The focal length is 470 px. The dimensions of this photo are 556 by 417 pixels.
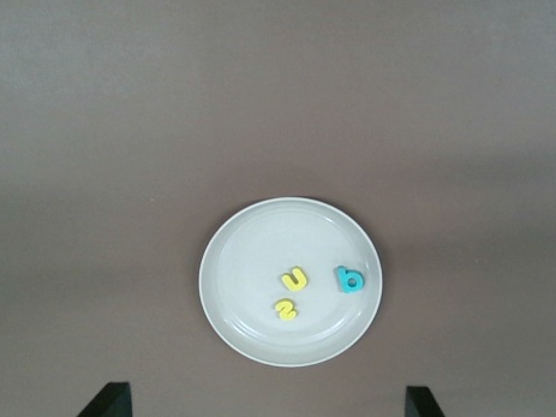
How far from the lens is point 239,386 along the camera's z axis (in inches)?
22.06

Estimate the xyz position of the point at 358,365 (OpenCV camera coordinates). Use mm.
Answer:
(97, 189, 547)

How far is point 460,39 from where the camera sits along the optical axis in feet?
1.494

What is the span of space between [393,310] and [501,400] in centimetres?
18.9

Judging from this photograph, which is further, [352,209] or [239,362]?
[239,362]

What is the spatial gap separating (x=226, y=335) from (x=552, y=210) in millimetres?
388

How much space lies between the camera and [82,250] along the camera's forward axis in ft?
1.724

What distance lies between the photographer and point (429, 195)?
49.4 centimetres

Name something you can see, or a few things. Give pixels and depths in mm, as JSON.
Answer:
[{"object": "beige plate", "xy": [241, 310], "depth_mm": 531}]

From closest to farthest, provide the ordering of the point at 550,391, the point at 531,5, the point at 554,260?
1. the point at 531,5
2. the point at 554,260
3. the point at 550,391

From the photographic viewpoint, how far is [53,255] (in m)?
0.528

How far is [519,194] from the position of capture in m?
0.490

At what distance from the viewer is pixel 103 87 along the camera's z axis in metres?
0.482

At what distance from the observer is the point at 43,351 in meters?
0.559

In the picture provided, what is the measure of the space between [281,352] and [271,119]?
264mm

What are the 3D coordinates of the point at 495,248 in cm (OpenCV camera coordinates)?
(24.4, 4.4, 50.5)

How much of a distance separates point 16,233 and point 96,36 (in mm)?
232

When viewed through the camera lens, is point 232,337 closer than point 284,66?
No
